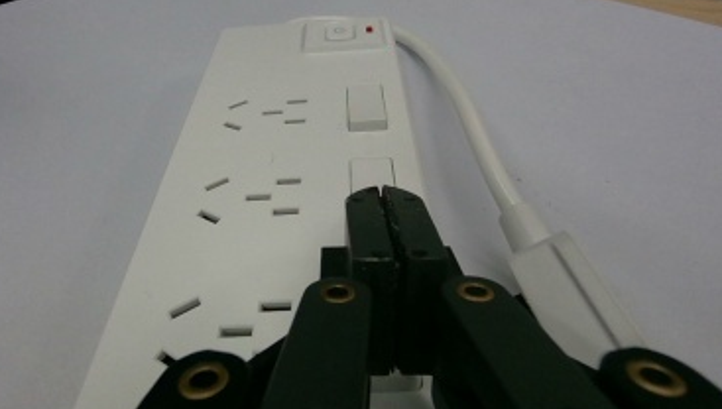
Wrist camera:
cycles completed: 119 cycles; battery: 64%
Say the depth of the rocker switch at pixel (370,174). (Unit: inches)
5.1 in

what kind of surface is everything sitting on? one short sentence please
it's on a plain, flat, pale grey surface.

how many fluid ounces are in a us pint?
16 fluid ounces

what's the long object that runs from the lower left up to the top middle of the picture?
a white power strip

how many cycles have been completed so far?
119 cycles

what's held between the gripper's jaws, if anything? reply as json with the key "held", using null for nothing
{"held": null}

Give me the range from the camera to pixel (687,105). (Unit: inches)
7.6 in

